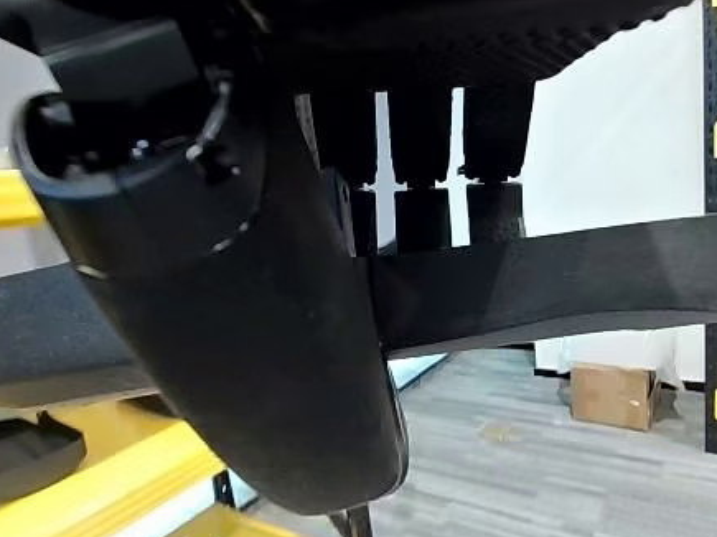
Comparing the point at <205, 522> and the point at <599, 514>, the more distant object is the point at <599, 514>.
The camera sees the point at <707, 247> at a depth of 3.6 inches.
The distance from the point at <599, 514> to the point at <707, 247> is 58.3 inches.
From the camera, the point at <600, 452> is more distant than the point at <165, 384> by 58.6 inches.
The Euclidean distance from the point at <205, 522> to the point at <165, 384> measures 48.0 inches.
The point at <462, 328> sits 3.6 inches from the camera.
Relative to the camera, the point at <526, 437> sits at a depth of 67.3 inches.
